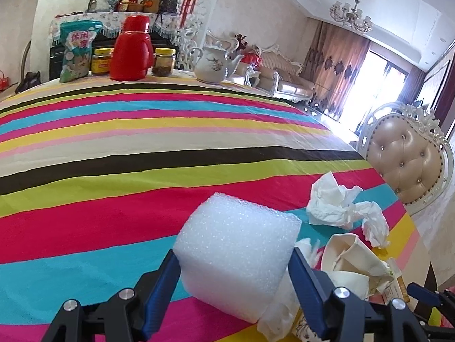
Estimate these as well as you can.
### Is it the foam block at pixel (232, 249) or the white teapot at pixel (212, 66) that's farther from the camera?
The white teapot

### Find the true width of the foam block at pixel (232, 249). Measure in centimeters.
6.1 cm

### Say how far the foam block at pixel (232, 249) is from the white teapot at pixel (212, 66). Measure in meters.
0.735 m

